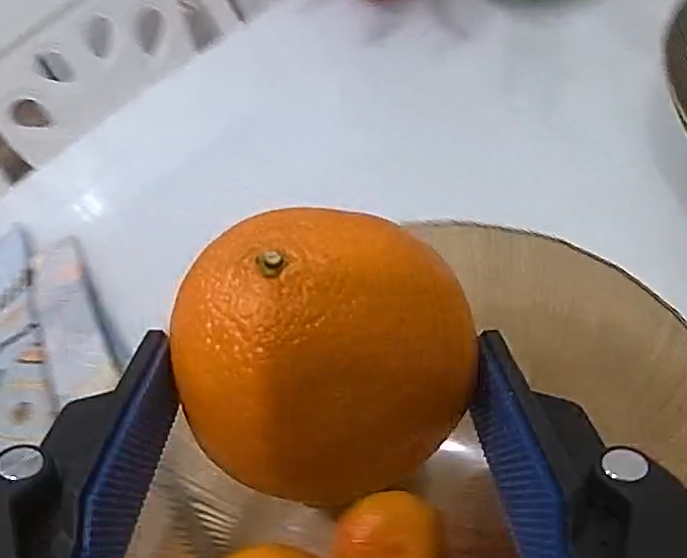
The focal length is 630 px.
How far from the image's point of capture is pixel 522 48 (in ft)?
1.453

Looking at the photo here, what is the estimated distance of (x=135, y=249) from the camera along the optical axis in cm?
44.9

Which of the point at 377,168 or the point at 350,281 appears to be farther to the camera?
the point at 377,168

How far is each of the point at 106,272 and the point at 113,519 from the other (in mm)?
390

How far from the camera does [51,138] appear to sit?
0.669 m

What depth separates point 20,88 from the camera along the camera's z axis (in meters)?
0.635

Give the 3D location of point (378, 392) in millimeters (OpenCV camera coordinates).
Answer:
(6, 18, 98)

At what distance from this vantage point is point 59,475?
7.7cm

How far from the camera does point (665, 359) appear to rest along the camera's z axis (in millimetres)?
202

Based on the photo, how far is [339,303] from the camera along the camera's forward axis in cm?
9.7

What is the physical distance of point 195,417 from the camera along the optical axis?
107mm

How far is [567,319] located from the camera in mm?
239

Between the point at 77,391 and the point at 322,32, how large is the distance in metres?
0.397

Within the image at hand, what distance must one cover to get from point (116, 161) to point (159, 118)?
61mm

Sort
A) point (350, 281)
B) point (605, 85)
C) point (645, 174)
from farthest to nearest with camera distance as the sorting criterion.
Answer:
point (605, 85), point (645, 174), point (350, 281)

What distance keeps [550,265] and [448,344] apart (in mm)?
150

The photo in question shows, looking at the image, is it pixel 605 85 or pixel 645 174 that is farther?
pixel 605 85

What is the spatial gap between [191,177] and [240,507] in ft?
0.930

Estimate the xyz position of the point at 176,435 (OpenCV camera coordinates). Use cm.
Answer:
(-7.8, 7.6, 28.4)

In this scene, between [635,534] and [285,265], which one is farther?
[285,265]

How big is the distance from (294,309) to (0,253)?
1.682ft

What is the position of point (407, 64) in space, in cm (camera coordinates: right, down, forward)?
(5.3, -17.2, 48.2)

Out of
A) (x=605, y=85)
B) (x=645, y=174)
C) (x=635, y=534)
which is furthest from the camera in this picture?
(x=605, y=85)
